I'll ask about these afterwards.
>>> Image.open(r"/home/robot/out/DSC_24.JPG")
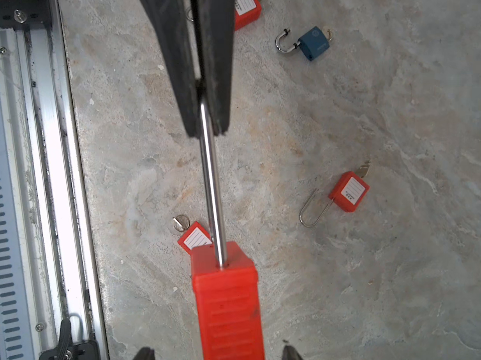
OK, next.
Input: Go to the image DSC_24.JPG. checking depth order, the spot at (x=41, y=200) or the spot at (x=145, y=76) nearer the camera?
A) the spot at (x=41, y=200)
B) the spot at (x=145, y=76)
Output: A
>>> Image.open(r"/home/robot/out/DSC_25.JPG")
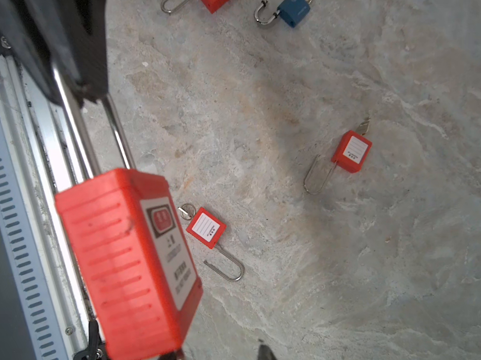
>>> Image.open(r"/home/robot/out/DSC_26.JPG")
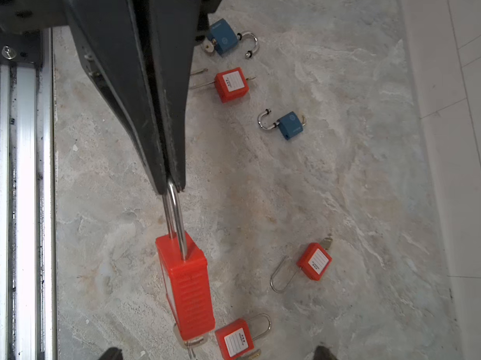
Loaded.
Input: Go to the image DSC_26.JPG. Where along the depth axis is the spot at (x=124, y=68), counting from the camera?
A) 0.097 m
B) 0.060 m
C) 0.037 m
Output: A
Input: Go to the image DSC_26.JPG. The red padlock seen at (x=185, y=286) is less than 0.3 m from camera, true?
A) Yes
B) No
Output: A
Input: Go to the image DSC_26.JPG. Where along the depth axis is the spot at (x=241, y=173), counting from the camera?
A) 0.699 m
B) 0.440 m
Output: B
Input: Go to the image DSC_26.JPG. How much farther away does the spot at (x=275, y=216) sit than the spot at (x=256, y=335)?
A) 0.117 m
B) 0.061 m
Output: B
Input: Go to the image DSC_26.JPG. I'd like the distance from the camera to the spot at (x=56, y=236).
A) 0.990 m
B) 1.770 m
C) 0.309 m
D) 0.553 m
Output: C
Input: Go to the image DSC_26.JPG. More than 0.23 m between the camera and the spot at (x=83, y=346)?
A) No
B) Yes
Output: B
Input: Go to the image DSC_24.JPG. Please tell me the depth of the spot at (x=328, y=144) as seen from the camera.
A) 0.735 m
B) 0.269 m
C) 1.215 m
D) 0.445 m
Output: D
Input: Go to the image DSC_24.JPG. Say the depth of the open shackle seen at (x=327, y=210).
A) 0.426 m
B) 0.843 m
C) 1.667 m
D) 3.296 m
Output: A
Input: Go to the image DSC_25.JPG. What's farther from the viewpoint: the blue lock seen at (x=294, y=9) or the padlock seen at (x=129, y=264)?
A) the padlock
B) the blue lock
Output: B
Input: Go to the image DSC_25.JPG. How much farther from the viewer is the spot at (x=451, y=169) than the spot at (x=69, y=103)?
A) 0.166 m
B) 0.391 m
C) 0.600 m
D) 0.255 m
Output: B
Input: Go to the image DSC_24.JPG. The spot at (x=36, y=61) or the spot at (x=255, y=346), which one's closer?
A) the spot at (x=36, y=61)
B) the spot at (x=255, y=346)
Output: B
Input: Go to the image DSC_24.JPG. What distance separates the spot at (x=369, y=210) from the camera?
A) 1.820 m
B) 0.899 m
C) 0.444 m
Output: C
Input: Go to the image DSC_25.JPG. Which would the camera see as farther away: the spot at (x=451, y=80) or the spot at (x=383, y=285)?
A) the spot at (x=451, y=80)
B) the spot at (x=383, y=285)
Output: A
